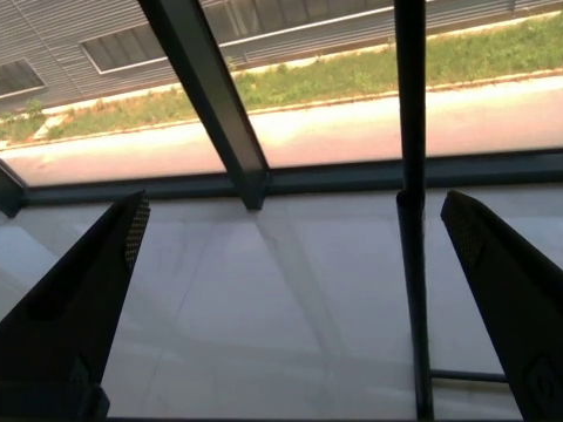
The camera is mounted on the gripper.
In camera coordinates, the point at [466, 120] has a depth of 0.545m.
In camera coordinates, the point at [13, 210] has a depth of 0.720m.
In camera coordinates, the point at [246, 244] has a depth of 0.505m.
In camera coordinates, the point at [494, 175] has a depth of 0.482m.
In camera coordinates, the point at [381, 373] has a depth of 0.363m.
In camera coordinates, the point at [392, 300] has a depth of 0.404m.
